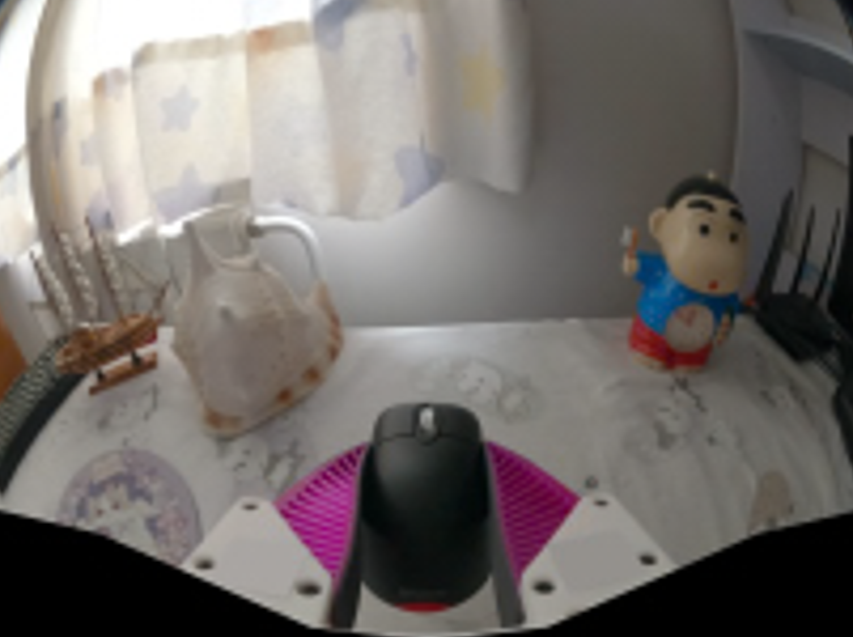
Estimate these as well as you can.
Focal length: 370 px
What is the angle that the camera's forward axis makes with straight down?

Approximately 55°

